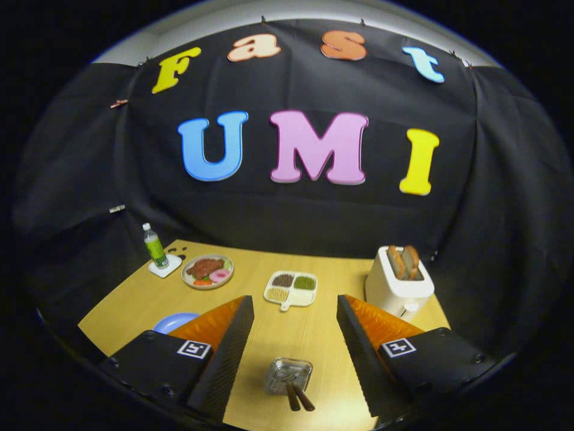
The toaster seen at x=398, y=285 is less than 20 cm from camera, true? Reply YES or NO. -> NO.
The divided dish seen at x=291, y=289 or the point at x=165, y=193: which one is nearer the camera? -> divided dish seen at x=291, y=289
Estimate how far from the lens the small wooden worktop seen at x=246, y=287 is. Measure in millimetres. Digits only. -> 623
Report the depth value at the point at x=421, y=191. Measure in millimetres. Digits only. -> 650
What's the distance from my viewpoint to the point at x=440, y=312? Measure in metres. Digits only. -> 0.405
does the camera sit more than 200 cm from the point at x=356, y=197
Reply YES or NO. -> NO.
